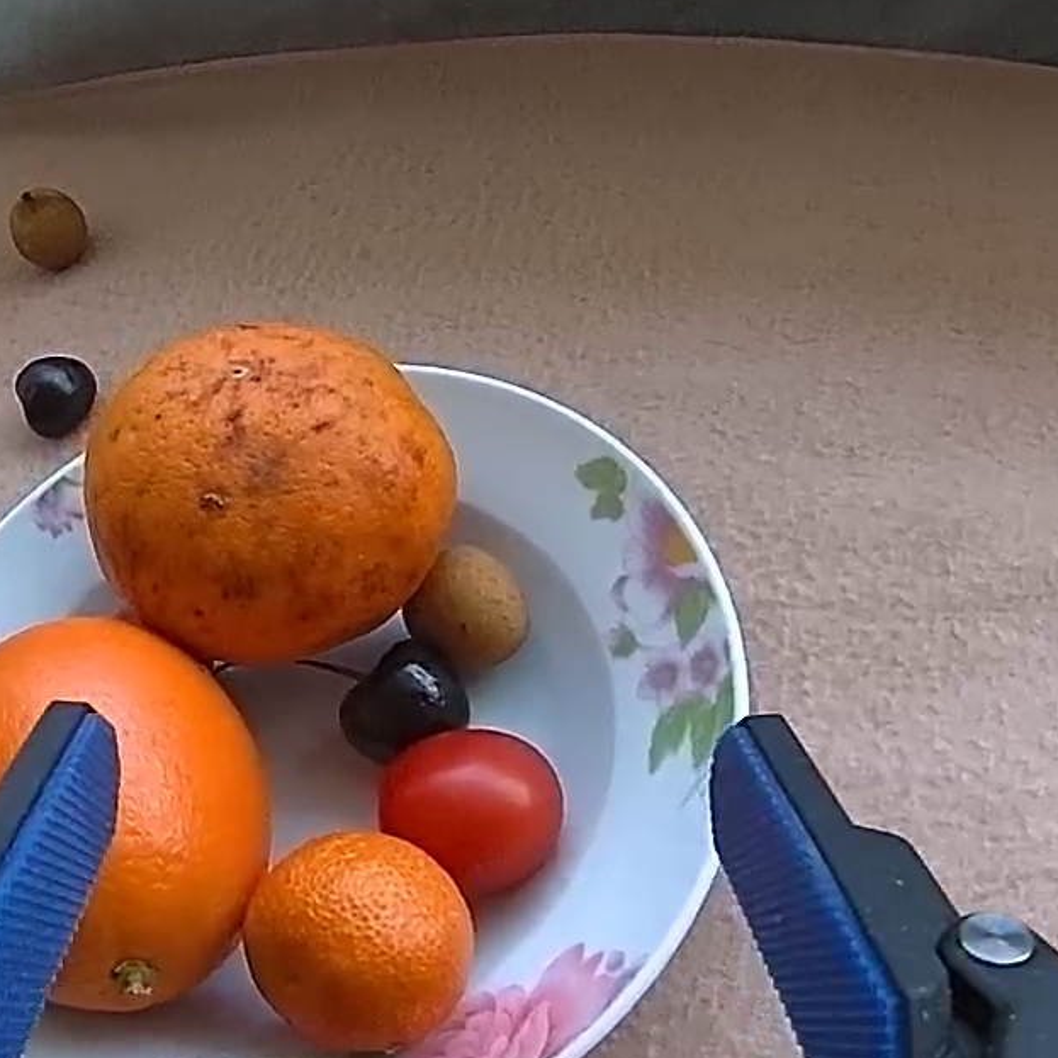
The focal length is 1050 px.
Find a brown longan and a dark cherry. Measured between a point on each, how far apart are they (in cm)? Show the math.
Brown longan: at (467, 607), depth ≈ 20.3 cm
Dark cherry: at (403, 700), depth ≈ 19.6 cm
Offset across the image ≈ 2.1 cm
Depth offset = 20.3 - 19.6 = 0.7 cm
Total distance = sqrt(offset across the image^2 + depth offset^2) = sqrt(2.1^2 + 0.7^2) = 2.2 cm
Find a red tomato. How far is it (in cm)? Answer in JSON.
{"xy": [471, 810], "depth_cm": 17.2}
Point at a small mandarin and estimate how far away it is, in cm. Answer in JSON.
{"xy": [357, 938], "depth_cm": 14.3}
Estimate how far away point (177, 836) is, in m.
0.15
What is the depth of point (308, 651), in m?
0.19
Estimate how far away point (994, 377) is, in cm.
23.9
